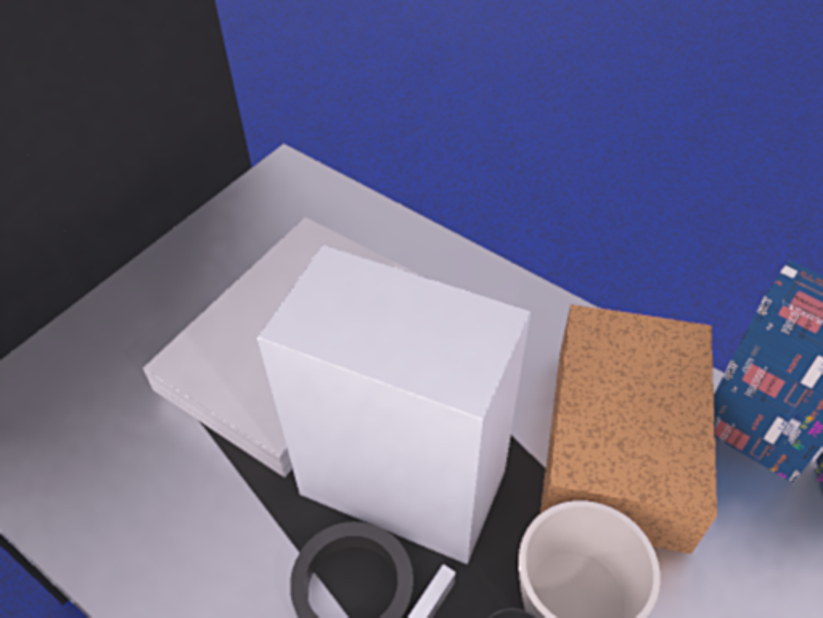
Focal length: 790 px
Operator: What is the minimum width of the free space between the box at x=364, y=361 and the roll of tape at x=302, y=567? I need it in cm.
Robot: 0.9
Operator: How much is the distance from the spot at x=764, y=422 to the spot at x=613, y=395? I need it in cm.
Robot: 13.6
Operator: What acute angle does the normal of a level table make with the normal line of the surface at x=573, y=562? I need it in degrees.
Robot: 0
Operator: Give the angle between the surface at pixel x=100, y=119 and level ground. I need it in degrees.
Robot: 90
